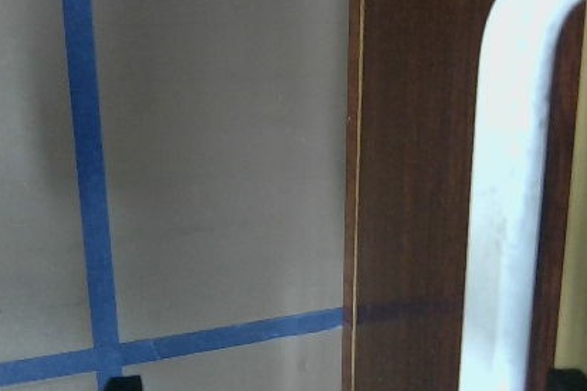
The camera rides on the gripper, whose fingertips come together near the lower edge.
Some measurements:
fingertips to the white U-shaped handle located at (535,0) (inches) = 3.9
